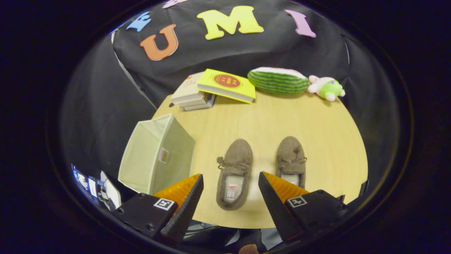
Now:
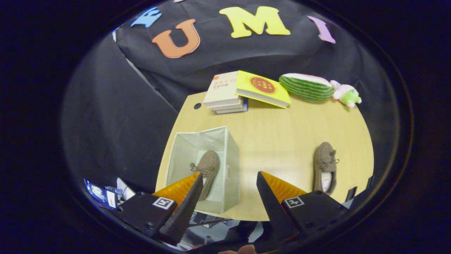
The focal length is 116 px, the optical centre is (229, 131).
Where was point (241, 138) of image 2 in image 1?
[199, 133]
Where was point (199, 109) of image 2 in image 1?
[173, 107]
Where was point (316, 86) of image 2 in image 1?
[283, 77]
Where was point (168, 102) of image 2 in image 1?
[150, 101]
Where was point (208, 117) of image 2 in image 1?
[177, 113]
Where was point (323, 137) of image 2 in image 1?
[292, 132]
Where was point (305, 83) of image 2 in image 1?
[270, 75]
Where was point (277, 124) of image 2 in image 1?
[238, 119]
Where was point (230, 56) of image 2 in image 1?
[204, 57]
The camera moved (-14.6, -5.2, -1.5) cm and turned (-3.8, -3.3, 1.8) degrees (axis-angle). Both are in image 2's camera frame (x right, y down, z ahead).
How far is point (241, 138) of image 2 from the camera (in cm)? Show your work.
Match in image 1: (199, 133)
Lens distortion: small
Corrected for the turn = (199, 133) rotated by (3.8, 3.3, -1.8) degrees = (206, 126)
Parallax in x = 206 - 241 = -35 px
Pixels from centre = 206 - 229 = -23 px
Depth = (focal length * move right - pixels from centre * move ahead) / parallax = (116 * (-14.6) - (-23) * (-1.5)) / (-35) = (-1693.6 - 34.5) / (-35) = -1728.1 / (-35) = 49.4 cm
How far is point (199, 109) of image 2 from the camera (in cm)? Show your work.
Match in image 1: (173, 107)
Lens distortion: too large to triangulate
Depth by eye ≈ 68.3 cm
